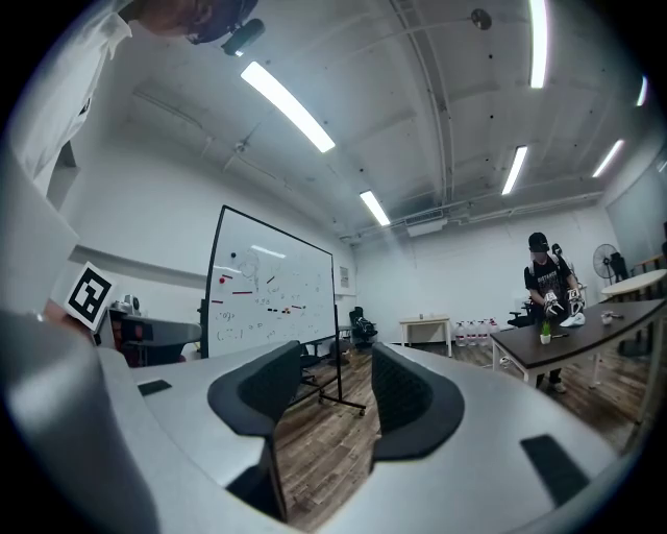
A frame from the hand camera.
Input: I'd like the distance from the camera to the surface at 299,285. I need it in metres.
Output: 1.29 meters
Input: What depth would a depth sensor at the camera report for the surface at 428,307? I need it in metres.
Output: 3.62 meters
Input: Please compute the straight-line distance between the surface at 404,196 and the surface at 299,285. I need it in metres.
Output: 3.32 meters
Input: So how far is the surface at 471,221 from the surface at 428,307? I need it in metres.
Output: 2.42 meters
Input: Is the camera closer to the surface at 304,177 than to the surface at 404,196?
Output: Yes
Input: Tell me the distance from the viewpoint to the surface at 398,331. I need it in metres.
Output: 3.93 meters
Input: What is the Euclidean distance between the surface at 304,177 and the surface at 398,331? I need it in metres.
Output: 4.29 meters
